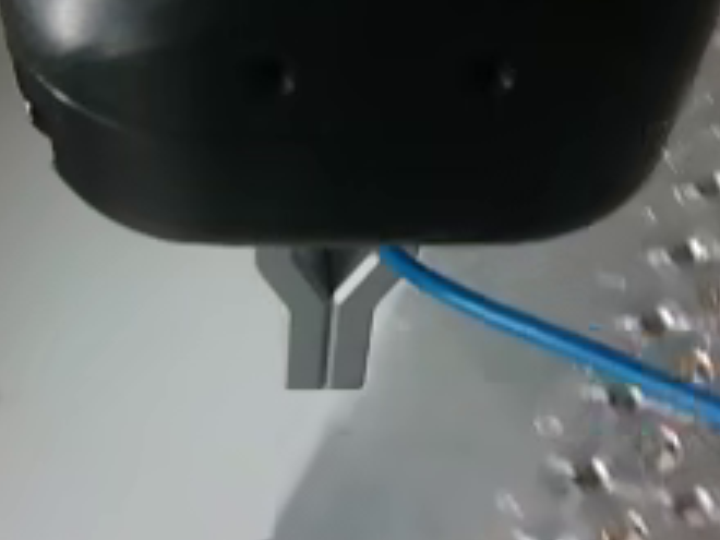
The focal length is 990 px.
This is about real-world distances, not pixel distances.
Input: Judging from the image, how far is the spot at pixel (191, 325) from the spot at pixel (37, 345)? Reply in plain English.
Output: Just about 24.1cm.
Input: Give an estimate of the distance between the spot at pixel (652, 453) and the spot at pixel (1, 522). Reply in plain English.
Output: I'd say 108.1cm.
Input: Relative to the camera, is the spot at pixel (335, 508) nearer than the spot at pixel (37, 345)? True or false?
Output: true
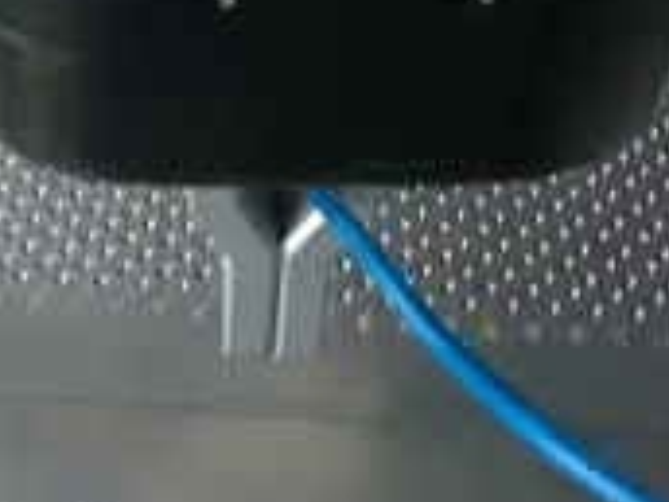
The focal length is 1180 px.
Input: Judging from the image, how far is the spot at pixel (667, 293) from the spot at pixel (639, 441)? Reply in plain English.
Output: Just about 9.3cm.
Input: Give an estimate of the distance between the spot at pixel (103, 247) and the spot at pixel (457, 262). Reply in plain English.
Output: I'd say 17.8cm.
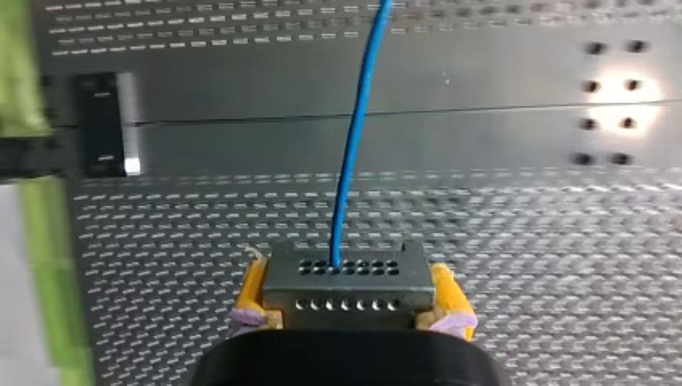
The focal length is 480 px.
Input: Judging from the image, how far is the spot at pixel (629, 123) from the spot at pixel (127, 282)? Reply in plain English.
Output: Just about 49.6cm.
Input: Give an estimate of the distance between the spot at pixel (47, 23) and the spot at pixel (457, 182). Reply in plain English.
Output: I'd say 41.1cm.
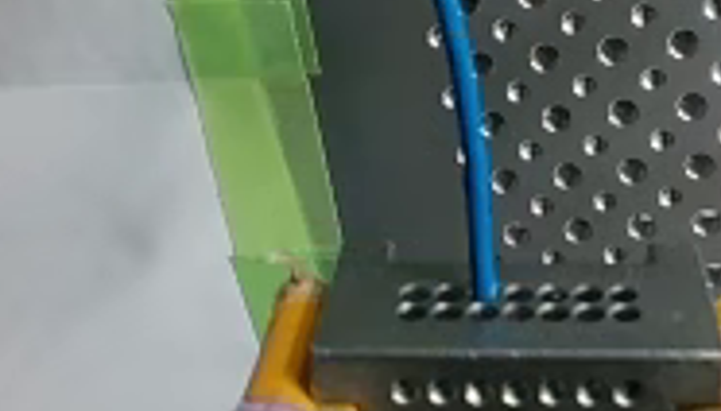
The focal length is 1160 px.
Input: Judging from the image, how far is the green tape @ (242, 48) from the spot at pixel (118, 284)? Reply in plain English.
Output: Just about 11.4cm.
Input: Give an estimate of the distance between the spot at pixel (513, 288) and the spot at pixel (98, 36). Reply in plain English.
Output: I'd say 27.5cm.
